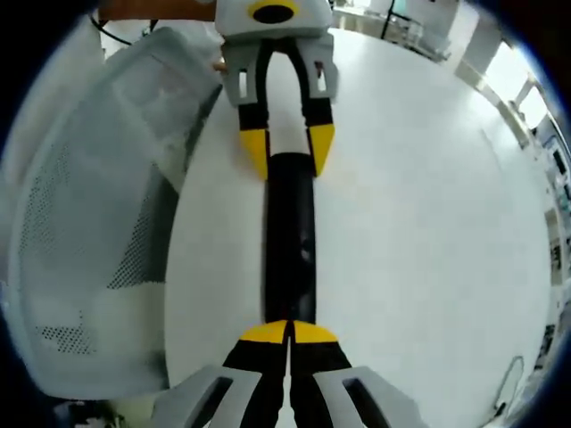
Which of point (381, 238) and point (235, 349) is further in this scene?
point (381, 238)

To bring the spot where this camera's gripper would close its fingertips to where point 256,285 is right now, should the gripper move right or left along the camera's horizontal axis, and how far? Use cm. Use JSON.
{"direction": "left", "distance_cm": 3.5}

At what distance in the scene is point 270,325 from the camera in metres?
0.094

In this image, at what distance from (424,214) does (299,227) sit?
135 millimetres

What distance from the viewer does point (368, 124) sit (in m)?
0.190

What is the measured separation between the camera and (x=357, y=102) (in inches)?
7.96

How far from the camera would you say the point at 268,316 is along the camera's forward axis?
128 mm

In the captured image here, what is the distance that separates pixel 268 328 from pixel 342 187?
0.434 ft

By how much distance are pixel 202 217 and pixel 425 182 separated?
0.777 ft

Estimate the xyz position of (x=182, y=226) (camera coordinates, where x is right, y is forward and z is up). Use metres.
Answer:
(-0.096, 0.157, 0.001)

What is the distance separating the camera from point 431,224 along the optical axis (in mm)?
155

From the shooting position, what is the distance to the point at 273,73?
0.740 ft

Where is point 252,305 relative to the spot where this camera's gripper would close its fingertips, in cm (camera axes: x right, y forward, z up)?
(-3.7, 1.1, -0.6)

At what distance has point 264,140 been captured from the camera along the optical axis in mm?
138

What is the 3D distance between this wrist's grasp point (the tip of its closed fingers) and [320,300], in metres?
0.020

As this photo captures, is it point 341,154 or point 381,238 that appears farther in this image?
point 341,154

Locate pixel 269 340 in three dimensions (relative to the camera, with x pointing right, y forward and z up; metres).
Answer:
(-0.008, 0.077, -0.052)

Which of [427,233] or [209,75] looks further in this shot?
[209,75]

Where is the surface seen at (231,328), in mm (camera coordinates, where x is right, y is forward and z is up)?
(-44, 133, -81)

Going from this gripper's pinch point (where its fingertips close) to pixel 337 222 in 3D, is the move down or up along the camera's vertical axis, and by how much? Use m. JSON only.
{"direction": "up", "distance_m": 0.060}

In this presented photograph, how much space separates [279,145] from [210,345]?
7.82 inches

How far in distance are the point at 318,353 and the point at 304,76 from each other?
17.3 cm

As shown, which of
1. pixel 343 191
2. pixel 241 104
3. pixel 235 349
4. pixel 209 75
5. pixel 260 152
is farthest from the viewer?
pixel 209 75

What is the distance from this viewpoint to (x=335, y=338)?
0.246 ft

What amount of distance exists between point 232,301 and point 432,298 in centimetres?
18.6

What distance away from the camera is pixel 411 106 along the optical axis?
0.685 feet

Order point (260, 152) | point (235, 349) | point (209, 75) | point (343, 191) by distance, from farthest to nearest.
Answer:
point (209, 75) → point (343, 191) → point (260, 152) → point (235, 349)
